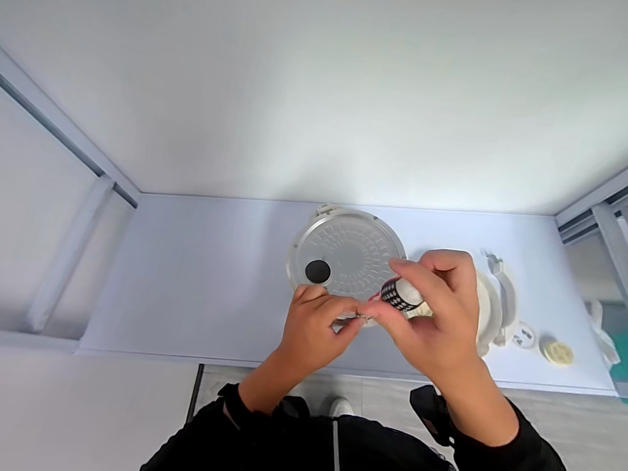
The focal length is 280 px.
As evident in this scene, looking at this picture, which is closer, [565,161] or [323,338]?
[323,338]

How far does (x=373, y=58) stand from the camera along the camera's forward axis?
2.339ft

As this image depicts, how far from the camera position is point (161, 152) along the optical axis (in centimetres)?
69.2

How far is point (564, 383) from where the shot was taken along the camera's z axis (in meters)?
0.596

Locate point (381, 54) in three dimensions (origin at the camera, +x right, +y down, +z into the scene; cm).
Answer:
(17.3, -46.0, 70.5)

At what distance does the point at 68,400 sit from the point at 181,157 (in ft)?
2.000

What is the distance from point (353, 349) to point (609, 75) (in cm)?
136.4

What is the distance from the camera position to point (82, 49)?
0.492 m

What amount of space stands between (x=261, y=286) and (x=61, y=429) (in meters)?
0.506

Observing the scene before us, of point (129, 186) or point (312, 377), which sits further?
point (312, 377)

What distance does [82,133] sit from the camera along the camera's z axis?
563 millimetres

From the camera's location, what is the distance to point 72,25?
0.467 metres

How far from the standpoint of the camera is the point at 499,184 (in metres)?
0.677

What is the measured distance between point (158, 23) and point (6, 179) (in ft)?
1.384

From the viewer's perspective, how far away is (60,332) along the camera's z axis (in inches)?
24.65

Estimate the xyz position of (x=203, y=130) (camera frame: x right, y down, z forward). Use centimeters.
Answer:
(-28.6, -27.1, 71.5)

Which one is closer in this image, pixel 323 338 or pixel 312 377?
pixel 323 338

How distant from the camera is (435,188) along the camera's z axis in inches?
29.63

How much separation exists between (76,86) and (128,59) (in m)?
0.110

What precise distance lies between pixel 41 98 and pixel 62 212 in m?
0.252

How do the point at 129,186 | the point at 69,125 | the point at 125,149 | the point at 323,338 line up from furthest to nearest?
1. the point at 129,186
2. the point at 125,149
3. the point at 69,125
4. the point at 323,338

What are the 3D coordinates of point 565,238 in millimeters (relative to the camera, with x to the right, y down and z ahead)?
(672, 9, 741)

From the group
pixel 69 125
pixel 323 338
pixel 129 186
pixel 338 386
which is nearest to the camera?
pixel 323 338
